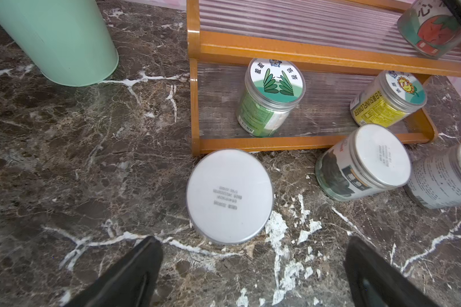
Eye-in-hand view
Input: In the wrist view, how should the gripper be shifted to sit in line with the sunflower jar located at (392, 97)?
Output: Right: 22.8 cm, up: 0.1 cm
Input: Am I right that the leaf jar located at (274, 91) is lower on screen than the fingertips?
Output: No
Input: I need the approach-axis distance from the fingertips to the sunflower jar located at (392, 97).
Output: 24.1 cm
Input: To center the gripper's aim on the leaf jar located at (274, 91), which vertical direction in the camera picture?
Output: Up
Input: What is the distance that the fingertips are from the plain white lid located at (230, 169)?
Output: 10.3 cm
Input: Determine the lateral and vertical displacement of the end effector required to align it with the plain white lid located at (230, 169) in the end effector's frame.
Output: Left: 2.2 cm, down: 2.6 cm
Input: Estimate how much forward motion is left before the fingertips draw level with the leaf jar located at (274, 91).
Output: 18.1 cm
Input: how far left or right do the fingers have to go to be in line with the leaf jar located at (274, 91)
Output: Right: 2.8 cm
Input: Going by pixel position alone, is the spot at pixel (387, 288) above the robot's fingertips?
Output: No
